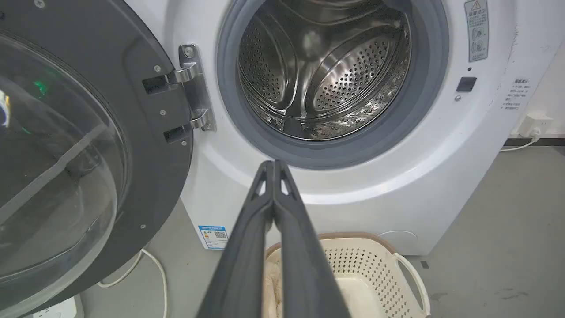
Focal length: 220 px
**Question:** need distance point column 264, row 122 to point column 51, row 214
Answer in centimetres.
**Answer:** about 35.8 cm

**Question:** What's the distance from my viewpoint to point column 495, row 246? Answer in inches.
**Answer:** about 23.2 in

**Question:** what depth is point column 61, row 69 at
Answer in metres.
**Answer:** about 0.214 m

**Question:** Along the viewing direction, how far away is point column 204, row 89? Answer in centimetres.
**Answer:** about 34.4 cm

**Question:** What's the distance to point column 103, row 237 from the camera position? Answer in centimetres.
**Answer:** about 24.2 cm

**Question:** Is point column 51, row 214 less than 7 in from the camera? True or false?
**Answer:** false

